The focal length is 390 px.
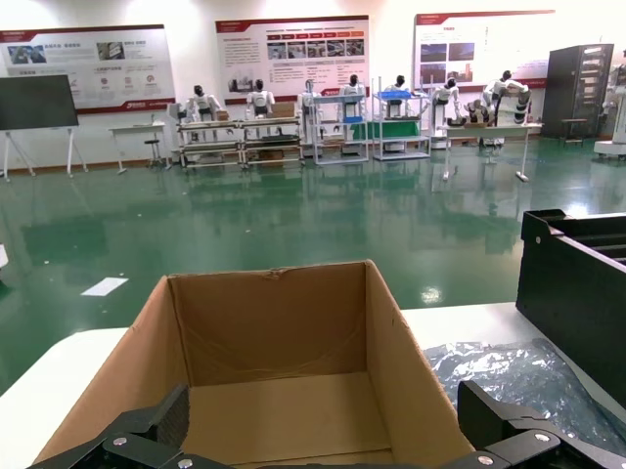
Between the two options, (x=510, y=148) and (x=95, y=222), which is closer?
(x=95, y=222)

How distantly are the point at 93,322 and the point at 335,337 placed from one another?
7.761ft

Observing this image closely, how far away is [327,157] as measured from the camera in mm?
6833

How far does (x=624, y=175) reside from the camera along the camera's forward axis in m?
4.663

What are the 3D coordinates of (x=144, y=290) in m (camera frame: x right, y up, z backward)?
(-1.167, -0.407, -2.685)

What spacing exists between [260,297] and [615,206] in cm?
434.8

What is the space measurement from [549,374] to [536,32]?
8.673 m

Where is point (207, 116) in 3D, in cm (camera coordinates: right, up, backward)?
(-184.1, 208.4, -687.2)

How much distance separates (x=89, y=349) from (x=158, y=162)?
7.177m

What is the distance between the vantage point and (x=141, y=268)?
3035mm

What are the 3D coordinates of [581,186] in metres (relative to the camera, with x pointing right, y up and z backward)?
(3.083, 0.531, -4.320)

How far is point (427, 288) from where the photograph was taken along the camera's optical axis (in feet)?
8.146

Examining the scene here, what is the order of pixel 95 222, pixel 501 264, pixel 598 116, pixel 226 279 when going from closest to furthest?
pixel 226 279, pixel 501 264, pixel 95 222, pixel 598 116

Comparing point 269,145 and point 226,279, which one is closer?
point 226,279

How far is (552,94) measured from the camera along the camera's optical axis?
705.8cm

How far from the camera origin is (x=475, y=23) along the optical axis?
23.058 feet

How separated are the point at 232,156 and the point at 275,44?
224.7 cm

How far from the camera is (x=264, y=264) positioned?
2.988 meters

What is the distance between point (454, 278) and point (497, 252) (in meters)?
0.597

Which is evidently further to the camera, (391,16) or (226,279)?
(391,16)

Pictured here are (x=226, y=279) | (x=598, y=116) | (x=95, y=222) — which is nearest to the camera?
(x=226, y=279)

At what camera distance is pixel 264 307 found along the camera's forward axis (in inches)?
18.06

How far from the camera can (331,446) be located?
39.2 centimetres
